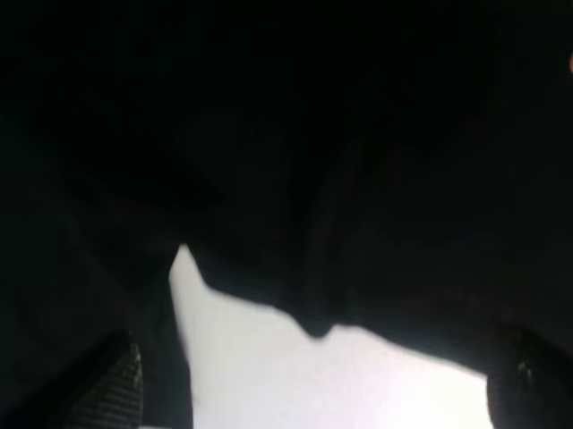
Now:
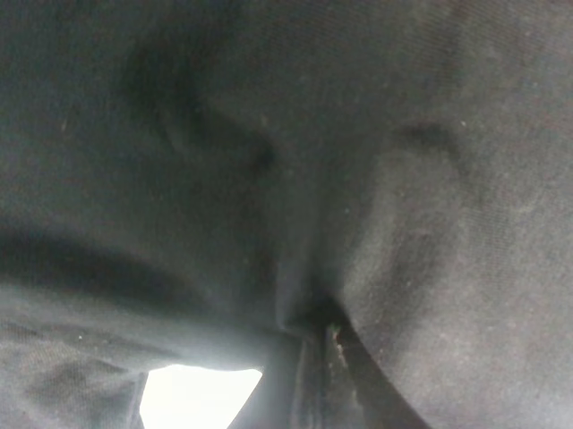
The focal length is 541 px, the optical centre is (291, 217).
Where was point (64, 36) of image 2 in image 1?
out of view
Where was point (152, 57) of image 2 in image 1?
out of view
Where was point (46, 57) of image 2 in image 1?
out of view
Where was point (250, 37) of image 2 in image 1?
out of view
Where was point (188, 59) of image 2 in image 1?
out of view
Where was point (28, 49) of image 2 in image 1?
out of view
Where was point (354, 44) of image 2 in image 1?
out of view
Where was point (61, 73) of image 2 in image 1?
out of view
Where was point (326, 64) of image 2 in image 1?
out of view
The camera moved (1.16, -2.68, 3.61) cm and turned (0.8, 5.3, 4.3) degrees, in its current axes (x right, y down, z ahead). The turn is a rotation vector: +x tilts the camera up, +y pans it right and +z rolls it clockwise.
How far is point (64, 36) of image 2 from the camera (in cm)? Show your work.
Same point in image 1: out of view, so can't triangulate
Depth ≈ 9.8 cm
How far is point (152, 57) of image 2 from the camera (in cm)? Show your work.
Same point in image 1: out of view, so can't triangulate
Depth ≈ 10.1 cm
